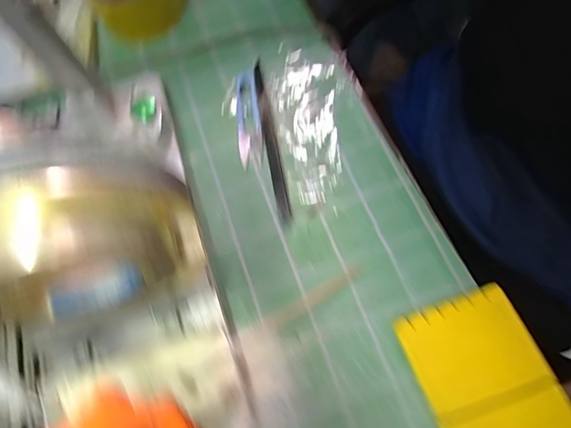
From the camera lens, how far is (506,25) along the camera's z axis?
0.401m

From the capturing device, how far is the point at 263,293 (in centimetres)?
30.9

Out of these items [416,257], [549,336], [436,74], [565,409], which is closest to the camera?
[565,409]

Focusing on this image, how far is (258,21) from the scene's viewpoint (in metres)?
0.411

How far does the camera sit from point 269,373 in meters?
0.291

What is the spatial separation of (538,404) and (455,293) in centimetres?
8.2

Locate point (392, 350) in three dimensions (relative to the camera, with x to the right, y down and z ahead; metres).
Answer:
(0.078, 0.100, 0.285)

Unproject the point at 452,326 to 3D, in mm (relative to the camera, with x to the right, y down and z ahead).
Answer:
(118, 80, 279)

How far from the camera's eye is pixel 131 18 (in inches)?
16.04

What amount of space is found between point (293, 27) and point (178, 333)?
0.325 metres

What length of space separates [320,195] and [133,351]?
7.68 inches

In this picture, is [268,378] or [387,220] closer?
[268,378]

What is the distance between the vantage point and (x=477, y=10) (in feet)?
1.315

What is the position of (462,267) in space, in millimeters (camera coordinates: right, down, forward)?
(137, 41, 306)

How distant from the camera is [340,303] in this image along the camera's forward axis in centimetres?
30.8

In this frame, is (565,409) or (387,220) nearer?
(565,409)

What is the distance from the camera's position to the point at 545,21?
0.387 m

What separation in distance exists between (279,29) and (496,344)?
0.349 metres

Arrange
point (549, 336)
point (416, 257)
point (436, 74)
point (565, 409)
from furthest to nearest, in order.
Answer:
point (436, 74) > point (549, 336) > point (416, 257) > point (565, 409)

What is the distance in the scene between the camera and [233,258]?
0.331m

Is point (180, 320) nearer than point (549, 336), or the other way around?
point (180, 320)

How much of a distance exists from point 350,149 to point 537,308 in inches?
8.77
